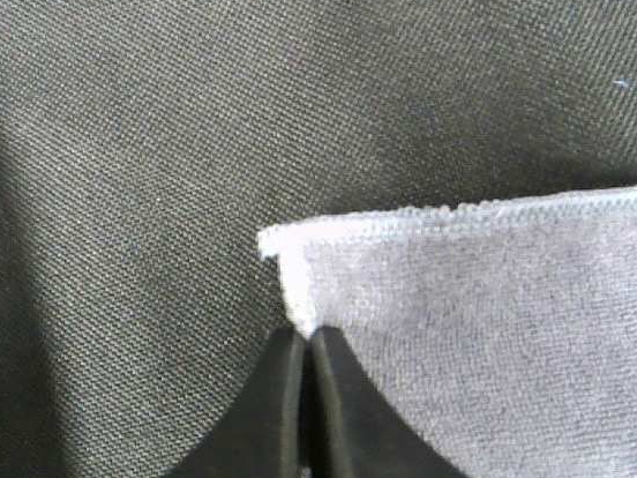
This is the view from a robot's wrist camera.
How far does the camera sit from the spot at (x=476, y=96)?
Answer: Close to 0.169 meters.
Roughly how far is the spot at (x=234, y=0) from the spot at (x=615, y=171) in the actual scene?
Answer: 0.126 meters
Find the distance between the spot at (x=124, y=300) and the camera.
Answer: Estimated at 0.181 meters.
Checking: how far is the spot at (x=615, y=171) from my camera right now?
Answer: Its depth is about 0.160 meters.
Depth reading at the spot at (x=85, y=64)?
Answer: Estimated at 0.187 meters.
